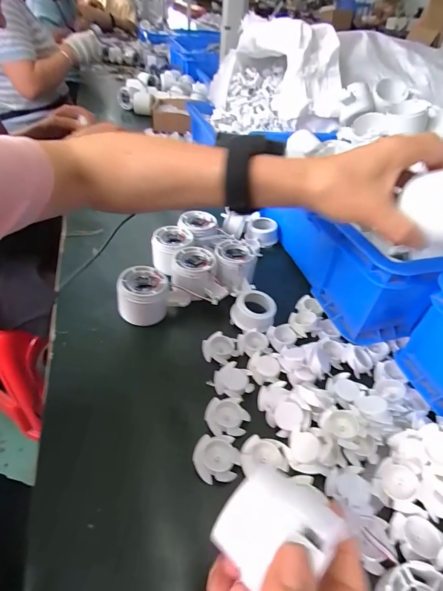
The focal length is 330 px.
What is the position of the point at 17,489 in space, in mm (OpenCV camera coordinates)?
(-290, 276, 455)

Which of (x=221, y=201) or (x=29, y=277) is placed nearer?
(x=221, y=201)

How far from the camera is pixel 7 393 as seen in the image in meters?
0.92

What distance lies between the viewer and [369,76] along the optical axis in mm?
648

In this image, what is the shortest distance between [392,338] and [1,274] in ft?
2.29

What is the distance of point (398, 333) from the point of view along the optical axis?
41.2 centimetres

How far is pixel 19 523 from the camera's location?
1.412 feet

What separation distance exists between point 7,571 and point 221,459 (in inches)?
13.82

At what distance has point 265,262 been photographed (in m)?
0.57

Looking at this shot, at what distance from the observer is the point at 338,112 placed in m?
0.60

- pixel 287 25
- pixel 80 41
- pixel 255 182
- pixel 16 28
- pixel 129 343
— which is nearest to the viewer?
pixel 255 182

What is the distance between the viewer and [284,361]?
1.199 ft

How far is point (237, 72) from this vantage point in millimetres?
801

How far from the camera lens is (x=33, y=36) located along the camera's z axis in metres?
1.04

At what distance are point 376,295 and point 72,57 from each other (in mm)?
1290

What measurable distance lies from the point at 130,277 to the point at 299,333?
215 mm

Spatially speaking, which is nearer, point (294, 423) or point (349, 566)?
point (349, 566)

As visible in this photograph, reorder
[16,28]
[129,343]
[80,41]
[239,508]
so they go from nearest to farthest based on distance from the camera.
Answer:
1. [239,508]
2. [129,343]
3. [16,28]
4. [80,41]

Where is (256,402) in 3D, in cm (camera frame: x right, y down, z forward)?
(3.6, 11.1, 33.8)

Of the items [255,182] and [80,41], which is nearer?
[255,182]

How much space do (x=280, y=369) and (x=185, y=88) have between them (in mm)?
1055

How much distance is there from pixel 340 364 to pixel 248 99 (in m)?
0.69

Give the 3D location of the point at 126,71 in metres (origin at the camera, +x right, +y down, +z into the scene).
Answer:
(-0.381, -0.894, 1.381)
